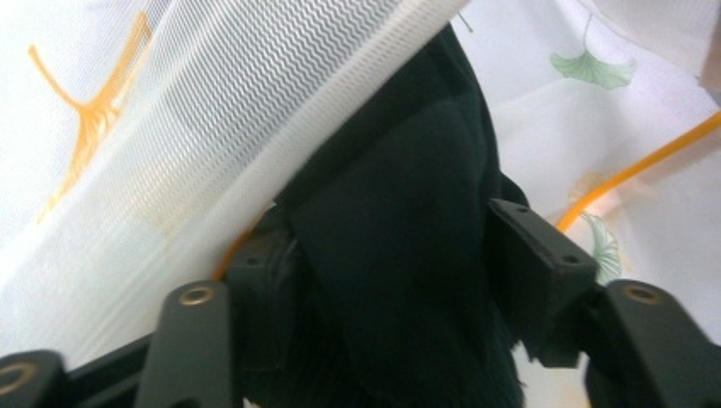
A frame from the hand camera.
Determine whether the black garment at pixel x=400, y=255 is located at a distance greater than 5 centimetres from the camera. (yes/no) Yes.
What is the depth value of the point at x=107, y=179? 10.8 centimetres.
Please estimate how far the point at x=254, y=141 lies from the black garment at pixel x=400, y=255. 4.6 centimetres.
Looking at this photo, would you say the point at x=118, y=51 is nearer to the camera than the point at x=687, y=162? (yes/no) Yes.
